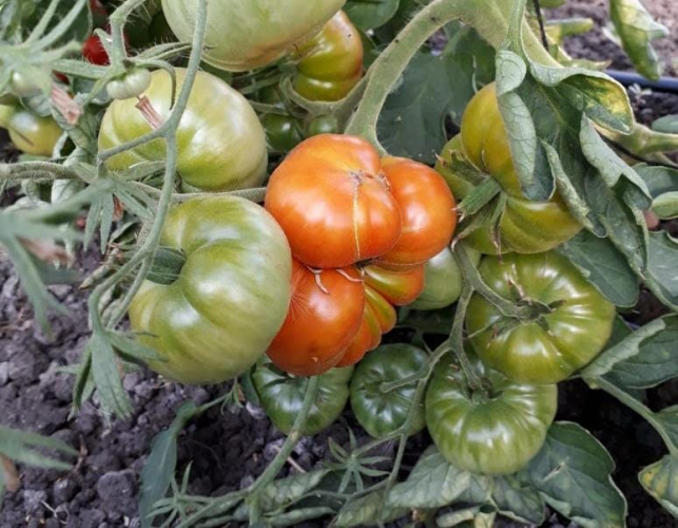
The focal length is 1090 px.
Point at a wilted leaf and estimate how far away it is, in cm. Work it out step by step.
Position in the image: (439, 485)
Endpoints: (393, 487), (490, 482)
Size in pixels = √((490 - 393)² + (487 - 482)²) = 97 px
True size ≈ 5.7 cm
Distance from the camera = focal length × true size / size in pixels = 1090 × 5.7 / 97 = 64.1 cm
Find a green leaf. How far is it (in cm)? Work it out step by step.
Position in the image: (425, 105)
Endpoints: (393, 154), (461, 55)
Size in pixels = √((461 - 393)² + (154 - 55)²) = 120 px
True size ≈ 7.6 cm
Distance from the camera = focal length × true size / size in pixels = 1090 × 7.6 / 120 = 69.0 cm
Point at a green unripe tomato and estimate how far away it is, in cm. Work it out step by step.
Position in the image: (216, 291)
Endpoints: (182, 382), (248, 201)
Size in pixels = √((248 - 182)² + (382 - 201)²) = 193 px
True size ≈ 8.4 cm
Distance from the camera = focal length × true size / size in pixels = 1090 × 8.4 / 193 = 47.4 cm
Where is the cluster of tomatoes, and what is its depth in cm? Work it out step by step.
Position in the image: (352, 246)
Endpoints: (318, 373), (375, 151)
Size in pixels = √((375 - 318)² + (373 - 151)²) = 229 px
True size ≈ 10.9 cm
Distance from the camera = focal length × true size / size in pixels = 1090 × 10.9 / 229 = 51.9 cm
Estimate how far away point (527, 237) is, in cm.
56.0
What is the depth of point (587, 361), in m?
0.61
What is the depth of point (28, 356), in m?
0.78
